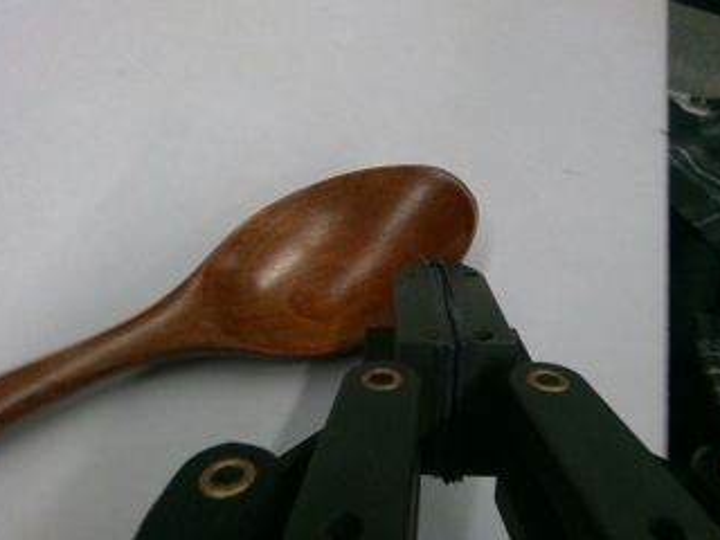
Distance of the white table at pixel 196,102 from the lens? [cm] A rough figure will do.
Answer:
15 centimetres
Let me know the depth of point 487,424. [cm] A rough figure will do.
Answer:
7 centimetres
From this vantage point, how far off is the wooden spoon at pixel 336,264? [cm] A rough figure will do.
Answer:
10 centimetres
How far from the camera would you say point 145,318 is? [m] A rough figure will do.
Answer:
0.10 metres
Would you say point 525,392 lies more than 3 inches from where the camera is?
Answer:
no
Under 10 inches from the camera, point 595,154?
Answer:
yes
